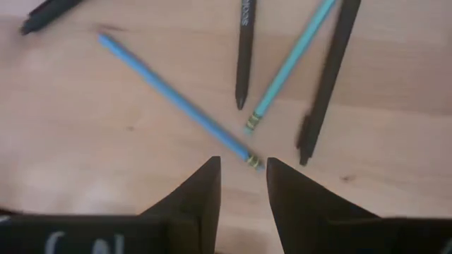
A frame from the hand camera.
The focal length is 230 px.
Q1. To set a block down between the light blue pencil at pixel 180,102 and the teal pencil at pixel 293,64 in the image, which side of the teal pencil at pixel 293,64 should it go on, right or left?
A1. left

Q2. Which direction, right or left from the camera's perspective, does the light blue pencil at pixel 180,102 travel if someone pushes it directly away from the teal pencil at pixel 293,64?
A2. left

